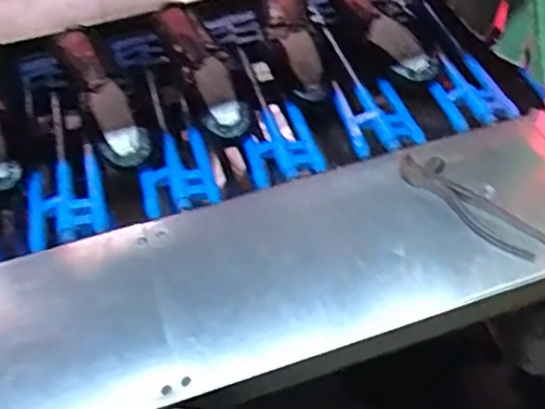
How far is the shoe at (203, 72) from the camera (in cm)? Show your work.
Edge pixels: (177, 5), (233, 140)
True size across the view: about 20.4 cm
Size in pixels = sqrt((233 - 177)^2 + (140 - 5)^2) = 146 px
Focal length: about 640 px
Distance = focal length * true size / size in pixels = 640 * 20.4 / 146 = 89.4 cm
